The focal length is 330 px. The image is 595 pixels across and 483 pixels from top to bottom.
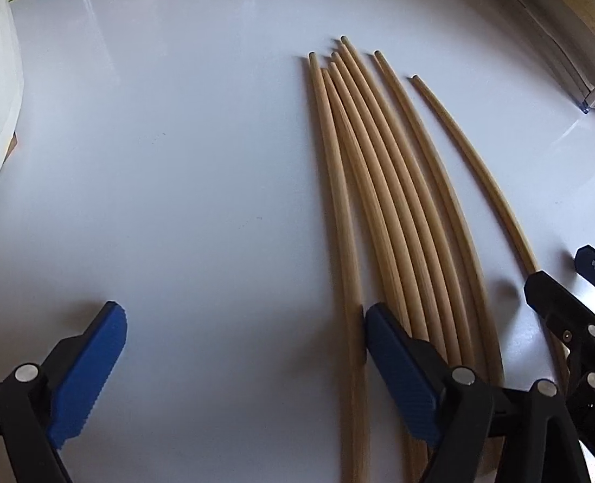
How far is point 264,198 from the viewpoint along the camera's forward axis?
136mm

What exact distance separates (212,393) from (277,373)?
2.4 cm

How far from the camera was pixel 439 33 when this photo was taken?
0.681 ft

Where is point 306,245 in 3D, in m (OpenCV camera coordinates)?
(0.004, 0.002, 0.131)

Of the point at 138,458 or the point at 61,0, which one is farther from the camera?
the point at 61,0

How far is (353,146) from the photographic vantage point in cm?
14.7

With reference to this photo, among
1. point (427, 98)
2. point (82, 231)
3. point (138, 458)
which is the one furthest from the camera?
point (427, 98)

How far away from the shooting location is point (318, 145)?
0.490 ft

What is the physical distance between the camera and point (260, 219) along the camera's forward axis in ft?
0.434

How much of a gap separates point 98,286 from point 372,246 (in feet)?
0.365

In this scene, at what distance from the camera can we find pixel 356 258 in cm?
13.1

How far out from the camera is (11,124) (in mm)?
113

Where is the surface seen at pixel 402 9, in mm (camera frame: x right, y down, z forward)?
(94, -183, 213)

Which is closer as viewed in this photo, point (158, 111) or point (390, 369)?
point (390, 369)

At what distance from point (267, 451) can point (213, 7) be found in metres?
0.253

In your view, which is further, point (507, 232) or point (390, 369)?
point (507, 232)

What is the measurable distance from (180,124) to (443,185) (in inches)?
5.10

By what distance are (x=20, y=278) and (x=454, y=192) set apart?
203 millimetres

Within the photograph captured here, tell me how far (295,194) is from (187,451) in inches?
4.34

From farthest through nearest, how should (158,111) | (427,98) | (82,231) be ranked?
1. (427,98)
2. (158,111)
3. (82,231)

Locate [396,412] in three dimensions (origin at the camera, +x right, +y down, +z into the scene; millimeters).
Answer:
(41, 66, 114)

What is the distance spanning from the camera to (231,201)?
0.133m

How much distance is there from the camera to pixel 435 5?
0.228m
